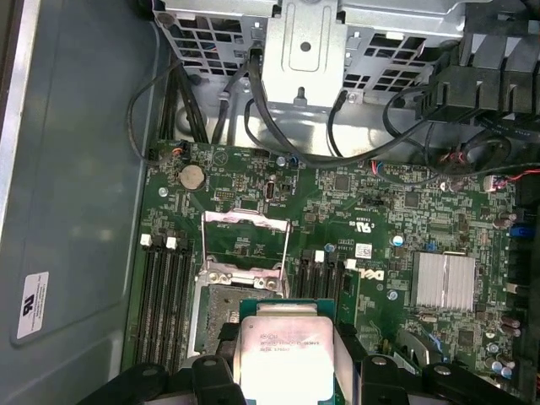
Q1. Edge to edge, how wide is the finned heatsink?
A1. I'd put it at 4.7 centimeters.

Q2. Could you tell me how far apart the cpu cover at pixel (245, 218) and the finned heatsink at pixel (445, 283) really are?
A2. About 16.4 centimeters, straight-line.

